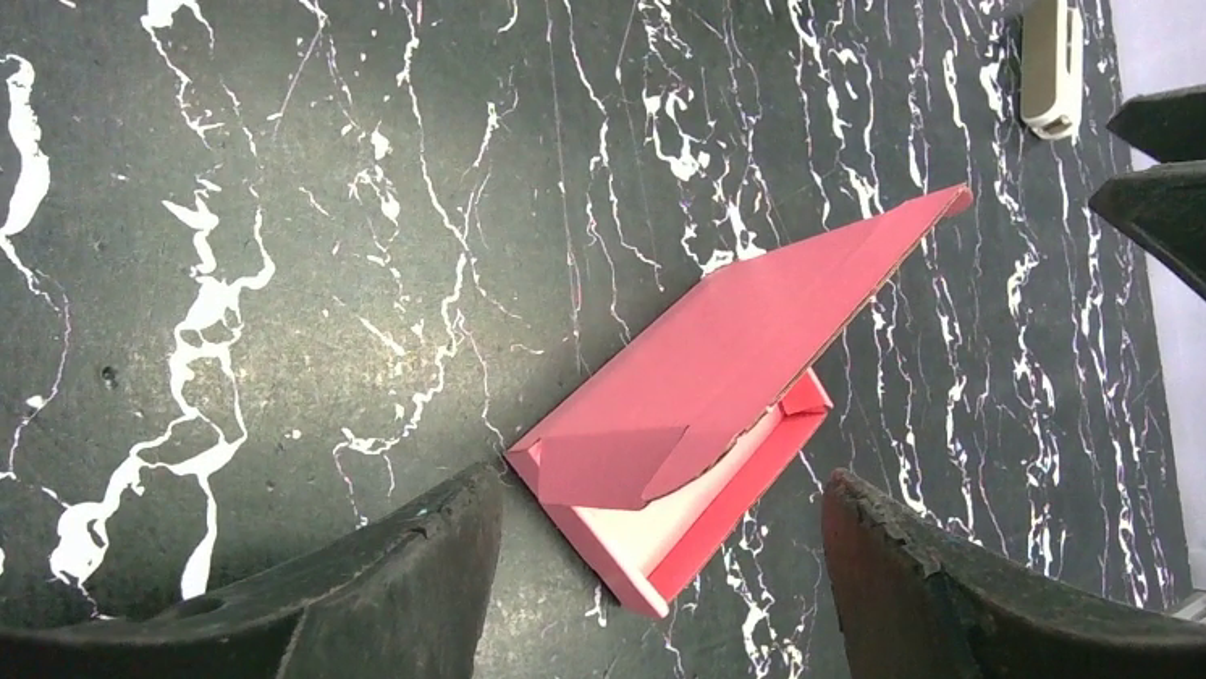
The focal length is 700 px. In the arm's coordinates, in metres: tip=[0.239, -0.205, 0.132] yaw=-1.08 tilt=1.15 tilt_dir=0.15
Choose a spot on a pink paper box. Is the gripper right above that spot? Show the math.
Pink paper box: at (645, 464)
Spot straight below the gripper: (458, 488)
Error right in the image: about 0.011 m
Error up in the image: about 0.004 m
Image right, in the arm's axes = (cos(yaw), sin(yaw)) = (cos(-1.08), sin(-1.08)) = (0.471, -0.882)
Image up, in the arm's axes = (-sin(yaw), cos(yaw)) = (0.882, 0.471)
Move = error right * image right + error up * image up = 0.011 * (0.471, -0.882) + 0.004 * (0.882, 0.471) = (0.009, -0.008) m
New position = tip + move = (0.239, -0.205) + (0.009, -0.008) = (0.248, -0.213) m
Length of the move = sqrt(0.009^2 + (-0.008)^2) = 0.012 m
Lined up (within 0.02 m)? 0.012 < 0.02, so yes
